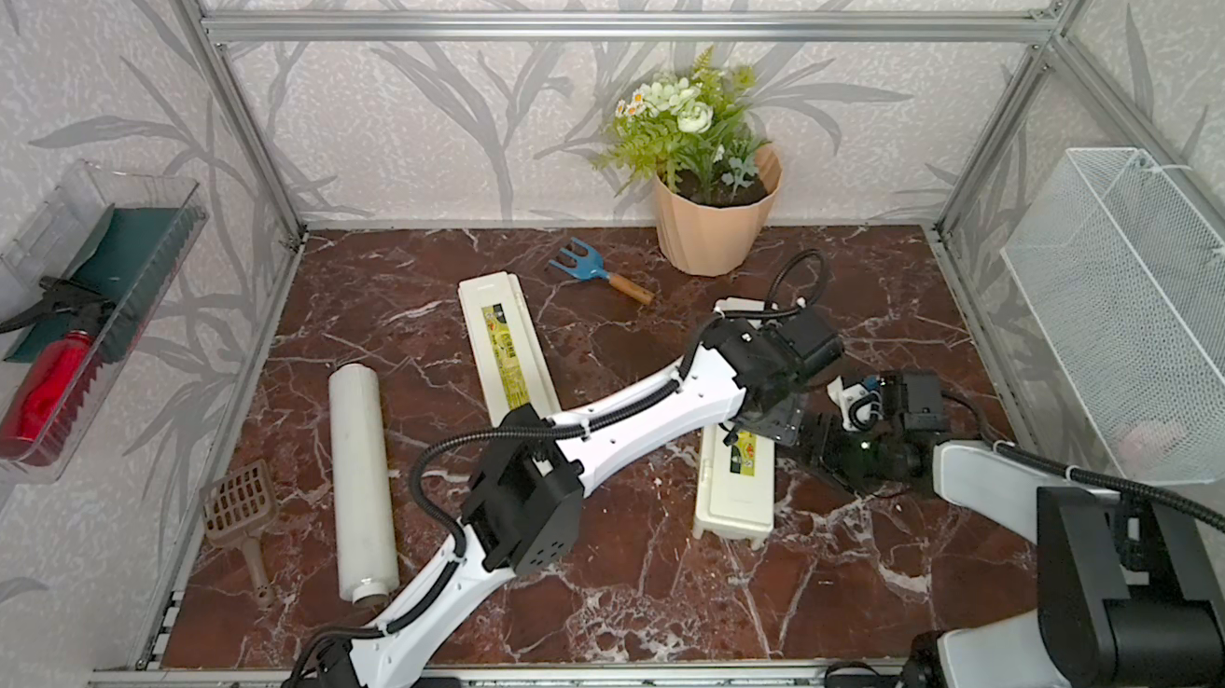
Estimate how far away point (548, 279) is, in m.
1.16
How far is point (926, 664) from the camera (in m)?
0.67
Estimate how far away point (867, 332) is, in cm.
108.9
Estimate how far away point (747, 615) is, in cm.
82.2
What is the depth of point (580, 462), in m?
0.55
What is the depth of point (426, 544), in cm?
86.9
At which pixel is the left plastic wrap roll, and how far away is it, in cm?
(362, 478), 88.3 cm
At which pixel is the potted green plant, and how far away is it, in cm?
(716, 196), 111.1 cm
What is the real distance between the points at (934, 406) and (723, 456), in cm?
25.0
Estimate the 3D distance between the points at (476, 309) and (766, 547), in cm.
51.2
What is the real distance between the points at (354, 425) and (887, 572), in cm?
71.4
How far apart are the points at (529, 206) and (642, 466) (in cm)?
52.3
